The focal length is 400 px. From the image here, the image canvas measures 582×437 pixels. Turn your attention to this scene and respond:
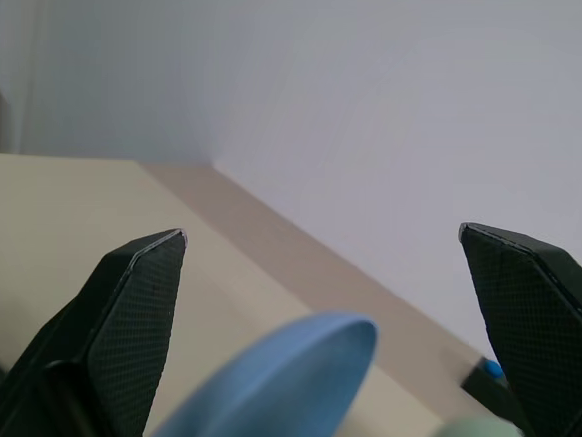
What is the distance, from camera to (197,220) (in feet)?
2.273

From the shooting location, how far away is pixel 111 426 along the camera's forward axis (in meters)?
0.063

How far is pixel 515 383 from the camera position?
79 mm

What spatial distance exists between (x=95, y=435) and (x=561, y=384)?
0.076 meters

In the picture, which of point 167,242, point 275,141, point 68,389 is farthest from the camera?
point 275,141

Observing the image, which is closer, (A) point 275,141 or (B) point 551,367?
(B) point 551,367

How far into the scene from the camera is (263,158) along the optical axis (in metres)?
0.820

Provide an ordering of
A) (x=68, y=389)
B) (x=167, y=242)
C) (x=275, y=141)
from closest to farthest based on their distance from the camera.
1. (x=68, y=389)
2. (x=167, y=242)
3. (x=275, y=141)

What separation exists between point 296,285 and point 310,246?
17.4cm

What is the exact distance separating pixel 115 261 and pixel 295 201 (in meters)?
0.724

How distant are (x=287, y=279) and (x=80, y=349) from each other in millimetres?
556

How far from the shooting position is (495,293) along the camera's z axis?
0.278 ft

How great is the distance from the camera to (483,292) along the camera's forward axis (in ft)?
0.296

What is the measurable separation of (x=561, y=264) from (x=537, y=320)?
0.036ft

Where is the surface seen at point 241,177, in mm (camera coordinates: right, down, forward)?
(-108, -89, 857)

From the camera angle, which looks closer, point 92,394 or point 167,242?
point 92,394

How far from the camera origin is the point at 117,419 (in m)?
0.064

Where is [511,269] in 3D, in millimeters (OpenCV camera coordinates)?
(43, 10, 77)

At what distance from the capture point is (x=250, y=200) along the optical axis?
33.25 inches

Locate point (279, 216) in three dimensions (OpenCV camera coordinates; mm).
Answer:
(-24, -4, 814)

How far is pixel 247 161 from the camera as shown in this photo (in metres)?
0.842

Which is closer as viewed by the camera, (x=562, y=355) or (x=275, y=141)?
(x=562, y=355)
